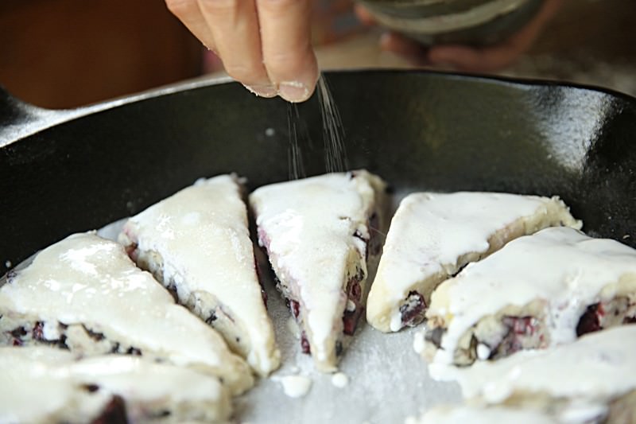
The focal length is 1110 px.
### Give the depth of the white glazed scone seen at x=447, y=246 relative to the camera. Give it in cm. No need to be exact.
About 45 centimeters.

